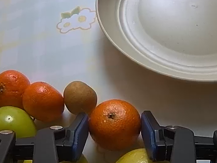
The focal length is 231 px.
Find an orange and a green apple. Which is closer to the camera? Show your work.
Orange: pixel (114, 124), depth ~ 13.2 cm
Green apple: pixel (8, 122), depth ~ 15.2 cm
Compare the depths: 13.2 < 15.2
Answer: orange
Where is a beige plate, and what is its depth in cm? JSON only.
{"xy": [187, 75], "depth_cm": 17.2}
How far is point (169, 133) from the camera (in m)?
0.099
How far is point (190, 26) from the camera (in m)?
0.215
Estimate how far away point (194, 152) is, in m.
0.076
